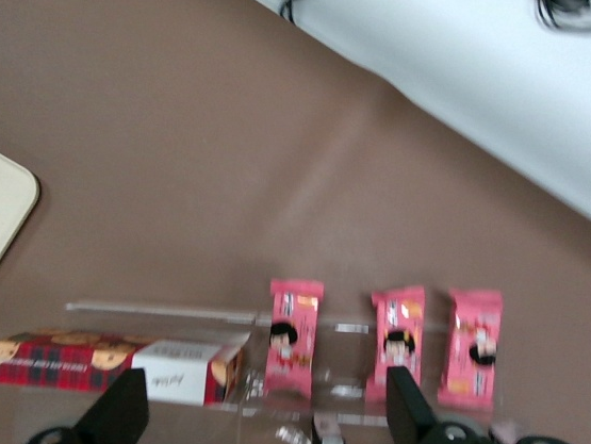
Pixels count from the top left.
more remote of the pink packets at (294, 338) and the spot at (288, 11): the spot at (288, 11)
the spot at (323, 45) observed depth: 0.554 m
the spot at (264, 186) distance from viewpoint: 0.528 m
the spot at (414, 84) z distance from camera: 0.517 m
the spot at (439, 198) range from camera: 0.520 m
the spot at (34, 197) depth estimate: 0.528 m
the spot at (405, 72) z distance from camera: 0.513 m
